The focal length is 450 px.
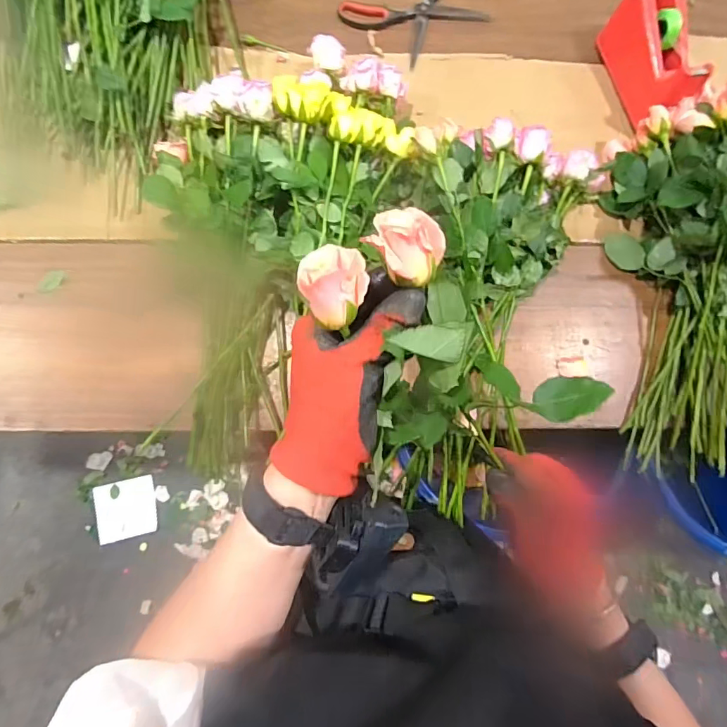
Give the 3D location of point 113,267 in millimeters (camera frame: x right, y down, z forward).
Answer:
(-345, -135, 647)

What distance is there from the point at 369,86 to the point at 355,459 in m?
0.573

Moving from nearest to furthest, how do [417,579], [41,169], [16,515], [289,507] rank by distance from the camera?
1. [289,507]
2. [417,579]
3. [41,169]
4. [16,515]

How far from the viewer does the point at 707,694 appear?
1419 mm

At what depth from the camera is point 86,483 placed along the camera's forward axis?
1.296 metres

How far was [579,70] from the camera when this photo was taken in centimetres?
70.8

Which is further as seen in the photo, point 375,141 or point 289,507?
point 375,141

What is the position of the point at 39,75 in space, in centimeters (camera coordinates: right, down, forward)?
(-45.6, -40.9, 65.6)

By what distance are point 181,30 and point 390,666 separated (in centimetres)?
81.1

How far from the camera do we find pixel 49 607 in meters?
1.303

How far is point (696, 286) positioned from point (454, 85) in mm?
483

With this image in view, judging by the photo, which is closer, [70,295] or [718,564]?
[70,295]

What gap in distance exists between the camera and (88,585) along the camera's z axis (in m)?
1.316

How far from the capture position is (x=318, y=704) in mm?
241

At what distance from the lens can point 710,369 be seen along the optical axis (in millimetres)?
604

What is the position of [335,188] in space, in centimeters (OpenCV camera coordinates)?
(-3.5, -22.9, 58.5)

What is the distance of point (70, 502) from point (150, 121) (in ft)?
3.545

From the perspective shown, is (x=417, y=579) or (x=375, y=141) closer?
(x=417, y=579)

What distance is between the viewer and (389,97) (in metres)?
0.637

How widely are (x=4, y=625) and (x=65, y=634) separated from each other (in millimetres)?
154

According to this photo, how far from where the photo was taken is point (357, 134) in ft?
1.923

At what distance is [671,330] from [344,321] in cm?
60.8

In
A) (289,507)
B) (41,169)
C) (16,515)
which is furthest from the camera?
(16,515)
